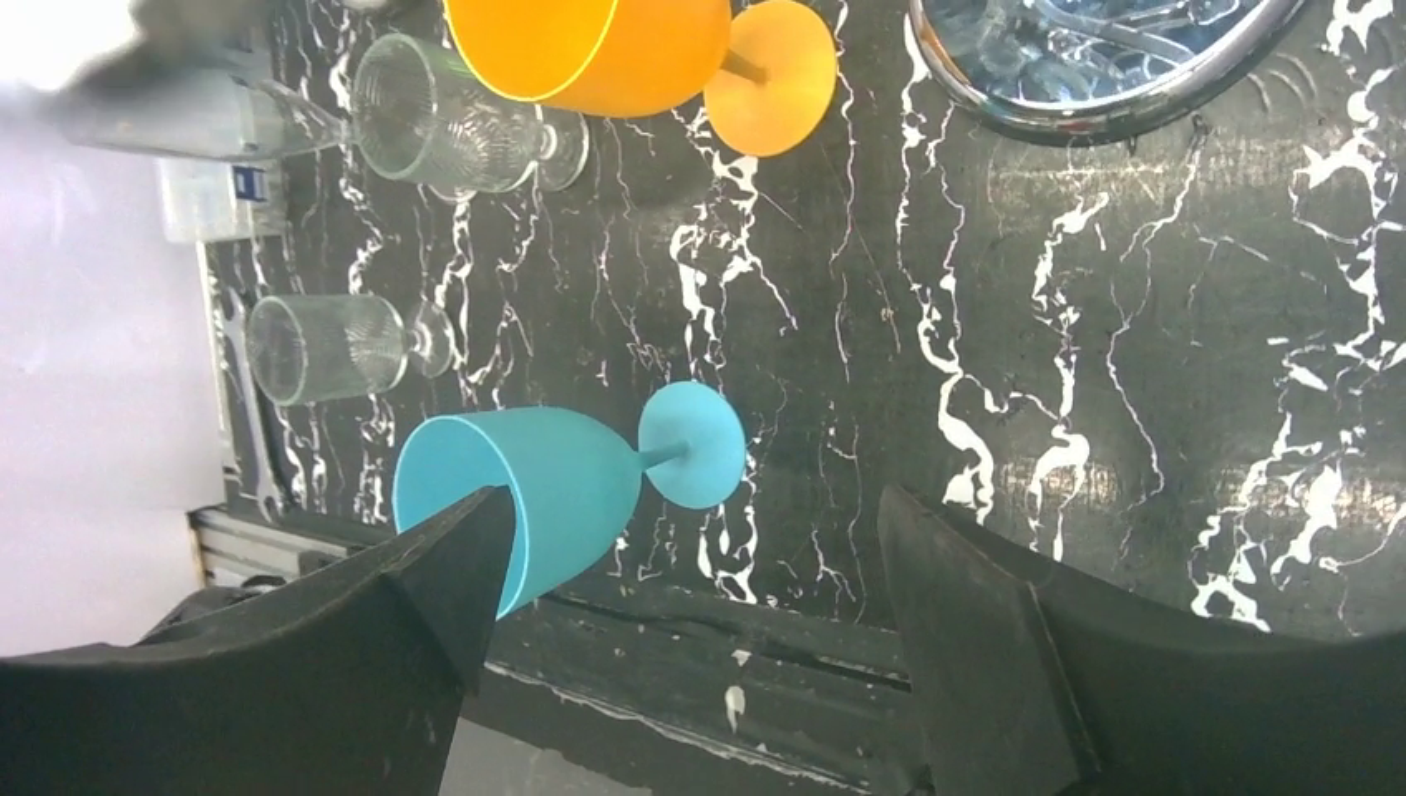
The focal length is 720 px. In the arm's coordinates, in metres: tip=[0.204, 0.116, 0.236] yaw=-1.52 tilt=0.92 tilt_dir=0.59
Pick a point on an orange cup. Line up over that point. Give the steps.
Orange cup: pixel (607, 70)
Where the gripper would land: (950, 391)
Offset right in the picture ≈ -0.069 m
Offset up in the picture ≈ 0.113 m
Picture right, in the arm's axes = (cos(yaw), sin(yaw)) = (cos(-1.52), sin(-1.52)) = (0.051, -0.999)
Picture up, in the arm's axes = (-sin(yaw), cos(yaw)) = (0.999, 0.051)
Move = offset right × picture right + offset up × picture up = -0.069 × (0.051, -0.999) + 0.113 × (0.999, 0.051) = (0.109, 0.075) m
Target = tip + move = (0.204, 0.116) + (0.109, 0.075) = (0.313, 0.191) m
Length of the move = √(0.109² + 0.075²) = 0.132 m
Lined up to begin with (within 0.02 m)? 0.132 ≥ 0.02, so no
